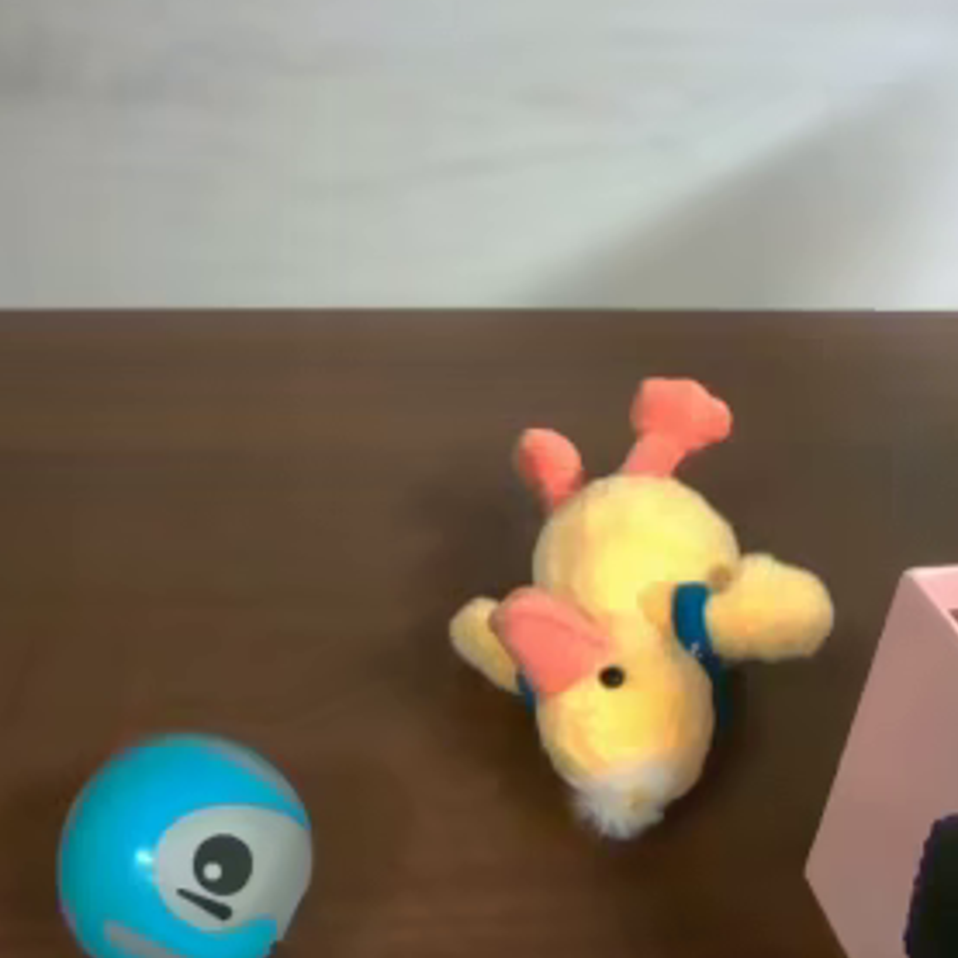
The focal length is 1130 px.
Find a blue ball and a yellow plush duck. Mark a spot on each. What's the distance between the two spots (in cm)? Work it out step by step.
Blue ball: at (185, 852), depth ~ 24.0 cm
Yellow plush duck: at (651, 606), depth ~ 32.7 cm
Offset across the image ~ 12.7 cm
Depth offset = 32.7 - 24.0 = 8.7 cm
Total distance = sqrt(offset across the image**2 + depth offset**2) = sqrt(12.7**2 + 8.7**2) = 15.4 cm
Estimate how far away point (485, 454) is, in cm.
49.2
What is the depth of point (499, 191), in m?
0.592
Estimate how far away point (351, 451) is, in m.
0.489
